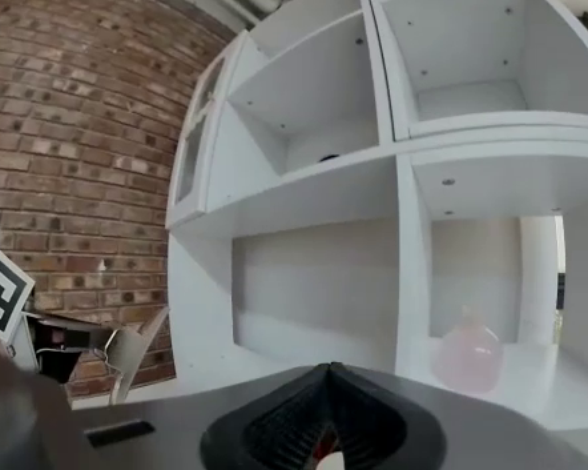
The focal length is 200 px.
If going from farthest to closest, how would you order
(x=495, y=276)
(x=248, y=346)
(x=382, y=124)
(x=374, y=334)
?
(x=248, y=346) → (x=374, y=334) → (x=495, y=276) → (x=382, y=124)

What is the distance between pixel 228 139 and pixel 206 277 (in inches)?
17.97

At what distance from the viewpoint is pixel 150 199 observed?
696 mm

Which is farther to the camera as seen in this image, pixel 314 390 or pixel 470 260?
pixel 470 260

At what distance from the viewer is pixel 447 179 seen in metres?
0.171

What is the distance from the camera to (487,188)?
0.542 ft

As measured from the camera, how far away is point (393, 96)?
0.188 m

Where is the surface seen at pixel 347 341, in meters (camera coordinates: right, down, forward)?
(0.149, 0.308, 0.514)

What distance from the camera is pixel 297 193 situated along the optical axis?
308 millimetres

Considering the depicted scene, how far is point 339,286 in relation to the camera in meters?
0.558

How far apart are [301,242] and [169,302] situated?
0.471 meters

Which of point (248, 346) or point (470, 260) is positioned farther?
point (248, 346)

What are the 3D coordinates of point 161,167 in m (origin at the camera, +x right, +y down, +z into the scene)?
(-0.513, -0.268, 0.729)

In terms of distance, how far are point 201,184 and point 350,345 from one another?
56.6 centimetres

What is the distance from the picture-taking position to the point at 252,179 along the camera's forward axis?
54.4 centimetres

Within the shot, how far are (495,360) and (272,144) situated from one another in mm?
685

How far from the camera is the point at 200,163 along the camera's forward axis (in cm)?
46.6

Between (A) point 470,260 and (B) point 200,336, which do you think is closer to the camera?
(A) point 470,260

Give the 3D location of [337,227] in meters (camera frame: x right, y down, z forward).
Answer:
(0.128, -0.025, 0.591)

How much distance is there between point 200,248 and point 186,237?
0.058 m

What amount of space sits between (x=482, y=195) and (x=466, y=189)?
1.29 inches

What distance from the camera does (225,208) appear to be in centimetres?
40.2

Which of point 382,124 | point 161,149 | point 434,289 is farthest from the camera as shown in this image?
point 161,149
